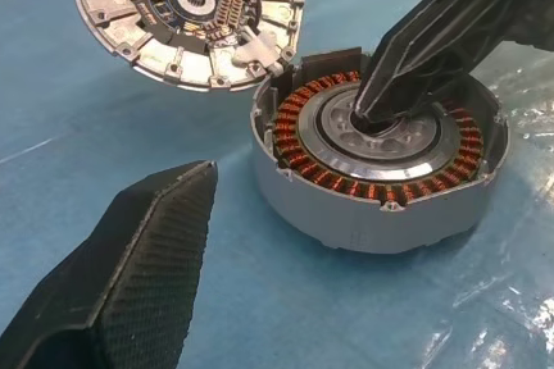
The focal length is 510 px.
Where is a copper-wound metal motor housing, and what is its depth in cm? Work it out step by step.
Pixel: (402, 188)
Edges: (251, 127), (494, 183)
Apparent size = √((494 − 251)² + (183 − 127)²) = 249 px
Physical size ≈ 8.7 cm
Depth = focal length × physical size ÷ apparent size = 510 × 8.7 ÷ 249 = 17.8 cm
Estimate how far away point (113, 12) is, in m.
0.187
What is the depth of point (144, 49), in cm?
18.6
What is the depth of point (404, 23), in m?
0.187
